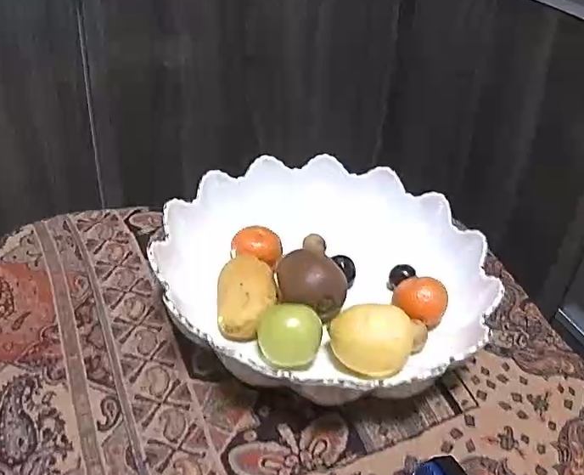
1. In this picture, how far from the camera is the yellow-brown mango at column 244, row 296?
39.9 centimeters.
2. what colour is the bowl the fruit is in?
the bowl is white.
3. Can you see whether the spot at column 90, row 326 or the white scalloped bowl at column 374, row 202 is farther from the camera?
The white scalloped bowl at column 374, row 202.
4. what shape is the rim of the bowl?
wavy and scalloped
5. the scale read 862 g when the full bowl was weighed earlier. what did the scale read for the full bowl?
it read 862 g.
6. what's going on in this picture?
a bowl holding an assortment of fruit sits on a table covered with a patterned cloth.
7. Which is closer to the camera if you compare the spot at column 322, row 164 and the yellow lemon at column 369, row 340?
The yellow lemon at column 369, row 340.
